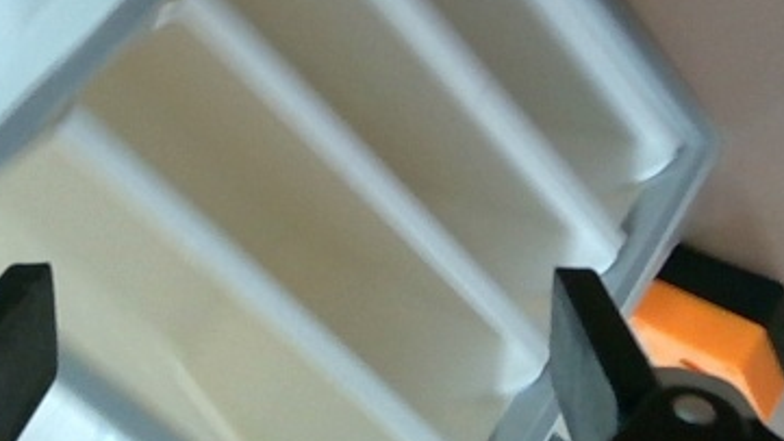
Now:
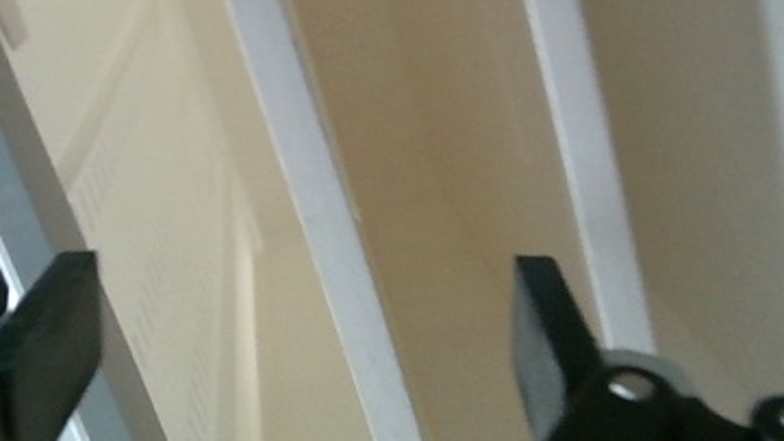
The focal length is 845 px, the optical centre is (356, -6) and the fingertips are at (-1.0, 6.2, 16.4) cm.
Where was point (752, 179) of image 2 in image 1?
[433, 97]
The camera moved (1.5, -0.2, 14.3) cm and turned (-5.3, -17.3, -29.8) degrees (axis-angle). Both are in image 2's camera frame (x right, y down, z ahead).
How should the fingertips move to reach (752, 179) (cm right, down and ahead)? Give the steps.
In image 1: (433, 97)
Lens distortion: small
Without the rotation = (433, 97) rotated by (5.3, 17.3, 29.8) degrees = (645, 119)
Parallax in x = 645 - 752 = -107 px
Pixels from centre = 645 - 356 = 289 px
Depth = (focal length · move right - pixels from centre · move ahead) / parallax = (845 · 1.5 - 289 · 14.3) / (-107) = (1267.5 - 4132.7) / (-107) = -2865.2 / (-107) = 26.8 cm
Right of the camera = (x - centre x) · depth / focal length = (752 - 356) · 26.8 / 845 = 12.6 cm
Down from the camera = (y - centre y) · depth / focal length = (179 - (-6)) · 26.8 / 845 = 5.9 cm
Offset = (right, down, depth) - fingertips = (12.6, 5.9, 26.8) - (-1.0, 6.2, 16.4) = (13.6, -0.3, 10.4) cm
Would closing now pinch that exact spot? no
